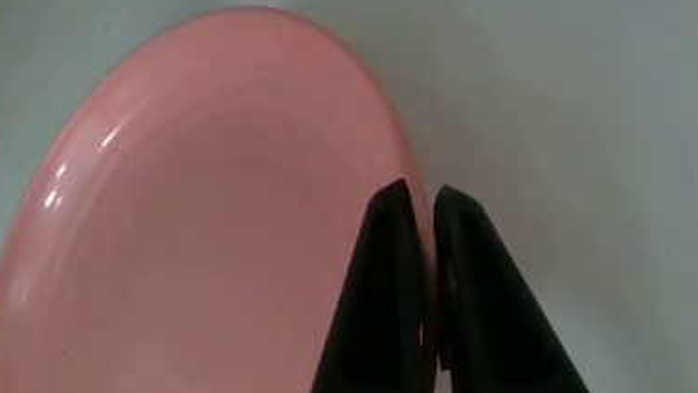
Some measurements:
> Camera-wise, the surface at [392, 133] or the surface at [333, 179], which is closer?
The surface at [392, 133].
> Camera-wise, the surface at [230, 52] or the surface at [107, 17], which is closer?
The surface at [230, 52].
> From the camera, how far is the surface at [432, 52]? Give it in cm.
About 17 centimetres.
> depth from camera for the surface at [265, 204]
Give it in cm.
About 16 centimetres.
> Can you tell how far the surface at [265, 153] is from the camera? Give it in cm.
About 16 centimetres.
